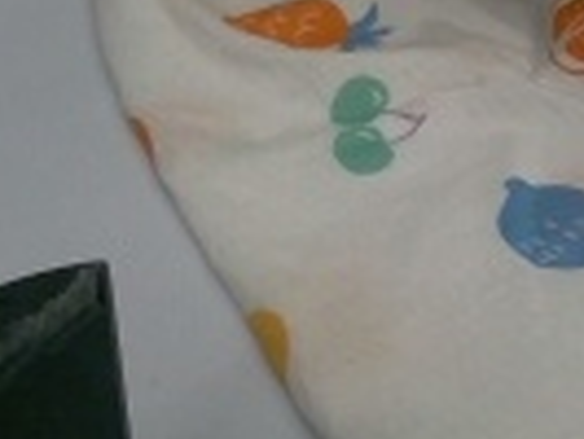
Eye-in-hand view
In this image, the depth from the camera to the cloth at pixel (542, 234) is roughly 0.202 metres.
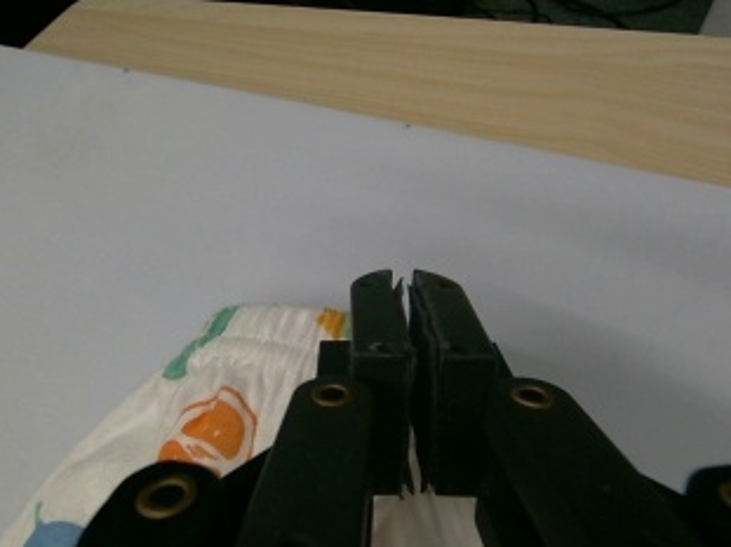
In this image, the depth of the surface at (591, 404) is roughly 0.135 metres.
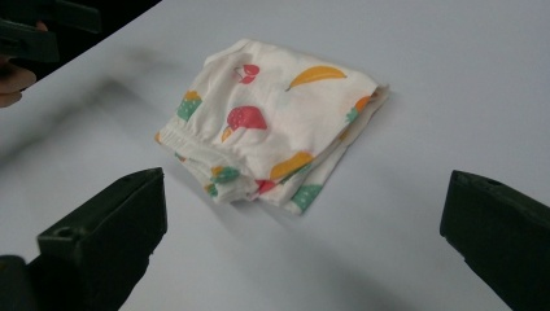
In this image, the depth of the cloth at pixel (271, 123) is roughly 0.214 metres.
